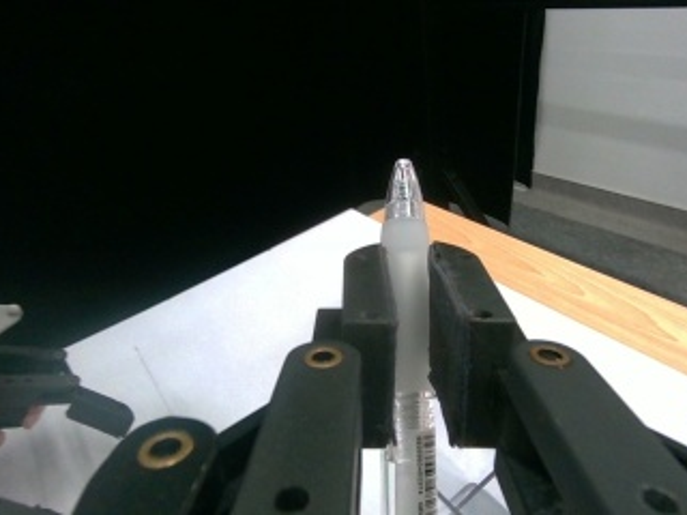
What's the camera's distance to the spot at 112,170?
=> 35.8 inches
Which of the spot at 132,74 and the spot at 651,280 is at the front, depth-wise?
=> the spot at 132,74
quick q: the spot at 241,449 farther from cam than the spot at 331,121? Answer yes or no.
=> no
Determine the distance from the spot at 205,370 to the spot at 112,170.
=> 25.7 inches
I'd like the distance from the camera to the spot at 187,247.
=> 41.8 inches
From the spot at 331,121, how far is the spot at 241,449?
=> 47.4 inches
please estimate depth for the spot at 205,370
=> 15.9 inches
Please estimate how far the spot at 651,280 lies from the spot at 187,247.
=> 51.2 inches
